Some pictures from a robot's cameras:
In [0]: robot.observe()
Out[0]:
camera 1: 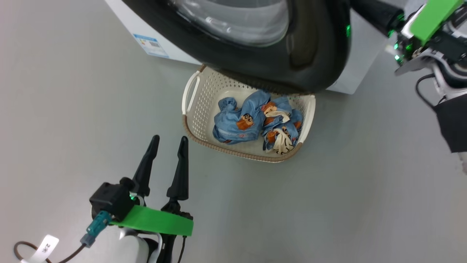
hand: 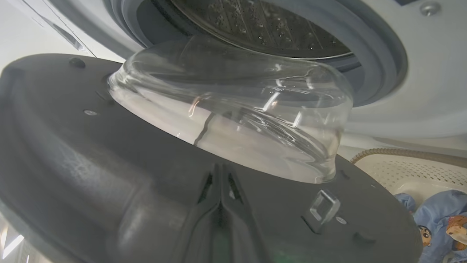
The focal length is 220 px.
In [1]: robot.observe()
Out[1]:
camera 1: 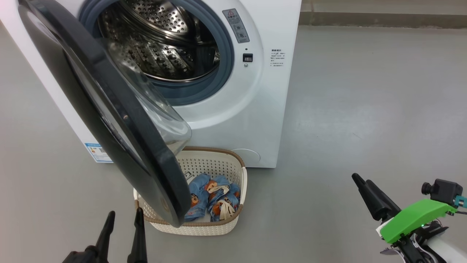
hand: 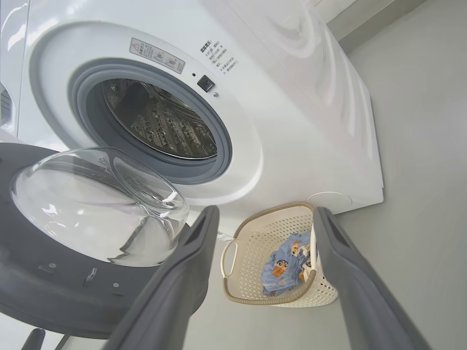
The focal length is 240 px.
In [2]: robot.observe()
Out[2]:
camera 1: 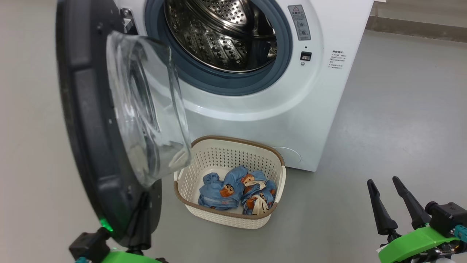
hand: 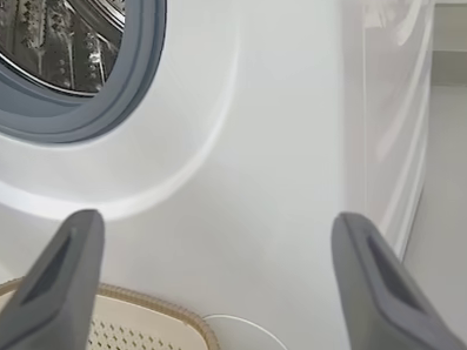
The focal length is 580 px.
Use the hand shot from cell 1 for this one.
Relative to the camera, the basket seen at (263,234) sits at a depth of 28.0 inches.
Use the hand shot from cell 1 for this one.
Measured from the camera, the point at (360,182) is 18.9 inches away.
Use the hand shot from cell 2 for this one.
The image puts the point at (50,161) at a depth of 22.1 inches.
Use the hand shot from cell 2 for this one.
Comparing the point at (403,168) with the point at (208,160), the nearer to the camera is the point at (208,160).
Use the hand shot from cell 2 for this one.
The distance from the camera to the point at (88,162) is 21.3 inches.
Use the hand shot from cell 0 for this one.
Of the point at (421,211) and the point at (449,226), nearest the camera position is the point at (449,226).
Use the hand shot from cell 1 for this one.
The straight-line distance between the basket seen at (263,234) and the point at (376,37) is 35.3 inches.
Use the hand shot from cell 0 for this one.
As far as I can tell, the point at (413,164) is 16.5 inches from the camera.
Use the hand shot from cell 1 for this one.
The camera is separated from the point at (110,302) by 11.5 inches.
